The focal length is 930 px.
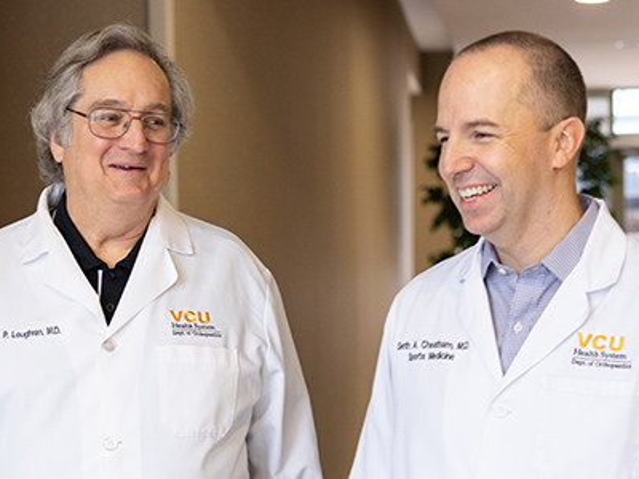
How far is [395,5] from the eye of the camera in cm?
766

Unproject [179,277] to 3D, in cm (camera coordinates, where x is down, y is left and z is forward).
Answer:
(8, 30, 199)

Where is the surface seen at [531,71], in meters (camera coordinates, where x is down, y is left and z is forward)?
(-0.31, -0.39, 1.72)

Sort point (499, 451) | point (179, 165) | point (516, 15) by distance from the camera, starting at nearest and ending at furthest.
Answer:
1. point (499, 451)
2. point (179, 165)
3. point (516, 15)

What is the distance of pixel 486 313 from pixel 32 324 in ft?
2.98

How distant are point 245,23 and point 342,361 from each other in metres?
2.55

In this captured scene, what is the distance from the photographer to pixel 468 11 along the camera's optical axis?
638 cm

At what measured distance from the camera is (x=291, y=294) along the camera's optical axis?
13.0 ft

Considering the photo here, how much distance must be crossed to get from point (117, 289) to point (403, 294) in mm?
601

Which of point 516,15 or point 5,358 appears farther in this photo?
point 516,15

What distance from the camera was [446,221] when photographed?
8.15 m

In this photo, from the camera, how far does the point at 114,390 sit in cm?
185

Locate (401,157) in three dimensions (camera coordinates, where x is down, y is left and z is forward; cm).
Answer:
(-76, -76, 861)

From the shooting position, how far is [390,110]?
7625 millimetres

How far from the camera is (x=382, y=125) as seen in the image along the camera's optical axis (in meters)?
7.22

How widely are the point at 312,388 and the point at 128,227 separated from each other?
2533 millimetres

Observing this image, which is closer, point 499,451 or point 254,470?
point 499,451

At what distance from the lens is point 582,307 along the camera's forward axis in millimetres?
1688

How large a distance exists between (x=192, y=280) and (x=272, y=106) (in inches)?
76.2

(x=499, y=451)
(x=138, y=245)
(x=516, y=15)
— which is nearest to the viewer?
(x=499, y=451)

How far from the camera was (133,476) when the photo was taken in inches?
71.9

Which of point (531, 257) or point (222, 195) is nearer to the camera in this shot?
point (531, 257)

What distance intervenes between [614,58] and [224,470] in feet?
24.8
